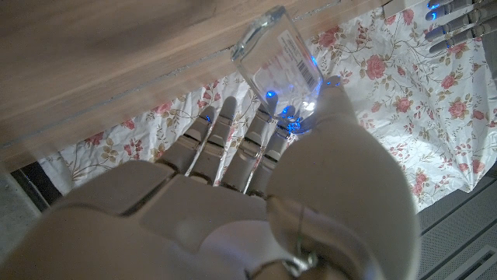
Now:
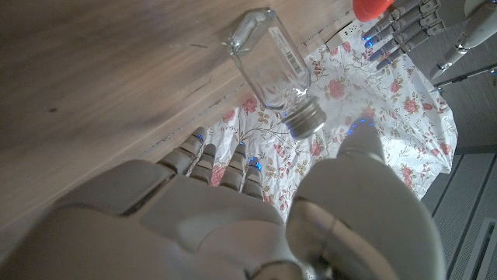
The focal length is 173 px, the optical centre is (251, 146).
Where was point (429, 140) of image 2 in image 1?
[462, 153]
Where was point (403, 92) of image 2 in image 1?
[455, 91]
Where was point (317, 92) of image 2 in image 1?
[351, 65]
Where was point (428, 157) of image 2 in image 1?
[452, 170]
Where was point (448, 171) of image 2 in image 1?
[468, 190]
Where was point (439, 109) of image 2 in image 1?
[492, 121]
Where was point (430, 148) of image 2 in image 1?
[459, 162]
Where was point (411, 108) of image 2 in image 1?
[458, 112]
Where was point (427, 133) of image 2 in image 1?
[463, 145]
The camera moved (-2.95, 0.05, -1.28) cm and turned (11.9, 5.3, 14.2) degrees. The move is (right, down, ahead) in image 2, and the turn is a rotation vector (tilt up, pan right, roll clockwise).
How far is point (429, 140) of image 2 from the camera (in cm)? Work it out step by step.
In image 1: (462, 153)
Lens distortion: small
With the camera's turn undone = (462, 153) rotated by (-11.9, -5.3, -14.2) degrees = (426, 141)
Shift in x = 426 - 429 = -3 px, too small to triangulate
Depth by eye: about 88.9 cm
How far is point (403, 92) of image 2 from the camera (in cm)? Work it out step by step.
In image 1: (455, 91)
Lens distortion: small
With the camera's turn undone = (455, 91) rotated by (-11.9, -5.3, -14.2) degrees = (397, 93)
Shift in x = 397 - 403 = -6 px, too small to triangulate
Depth by eye: about 86.1 cm
